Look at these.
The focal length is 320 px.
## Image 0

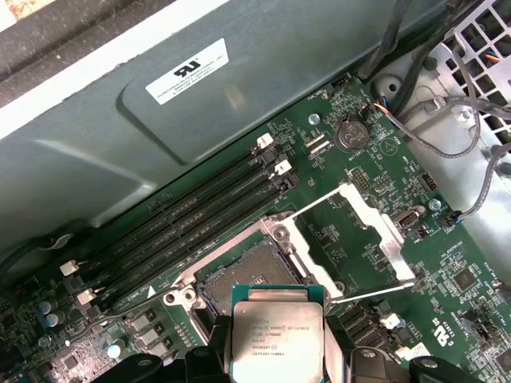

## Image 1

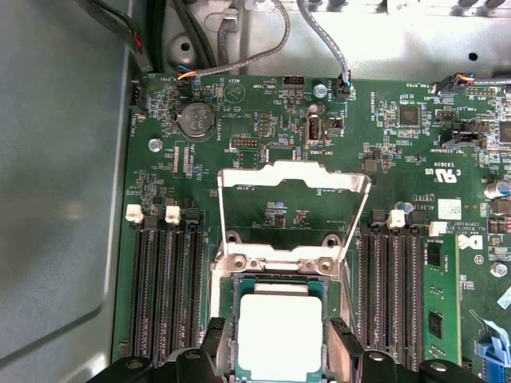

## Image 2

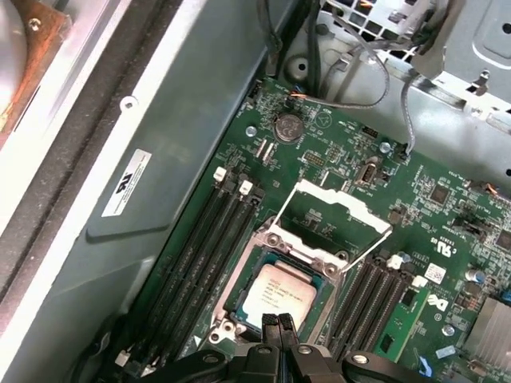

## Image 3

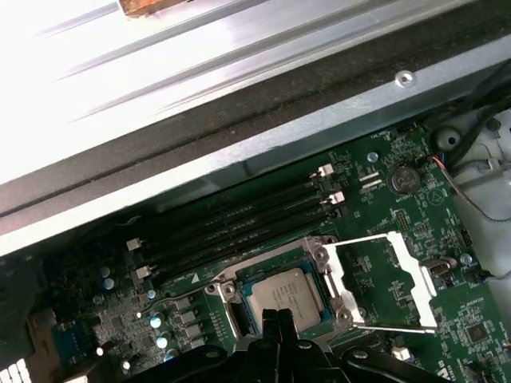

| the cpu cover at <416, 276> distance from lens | 17.7 cm. |
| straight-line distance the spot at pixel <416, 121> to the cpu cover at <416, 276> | 12.0 cm. |
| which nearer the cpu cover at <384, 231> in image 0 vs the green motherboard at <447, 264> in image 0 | The cpu cover. |
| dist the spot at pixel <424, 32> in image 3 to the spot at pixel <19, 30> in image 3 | 31.7 cm. |
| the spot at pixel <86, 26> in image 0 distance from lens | 6.5 cm. |
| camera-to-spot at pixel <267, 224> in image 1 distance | 17.8 cm. |
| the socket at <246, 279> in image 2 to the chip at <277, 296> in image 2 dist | 2.5 cm. |
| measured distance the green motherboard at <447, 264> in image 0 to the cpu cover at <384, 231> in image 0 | 9.1 cm. |
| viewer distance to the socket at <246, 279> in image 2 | 23.1 cm. |
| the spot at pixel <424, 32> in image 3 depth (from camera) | 8.5 cm. |
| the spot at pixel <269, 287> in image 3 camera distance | 22.3 cm. |
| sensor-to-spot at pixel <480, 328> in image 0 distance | 19.9 cm. |
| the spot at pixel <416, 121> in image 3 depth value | 23.4 cm. |
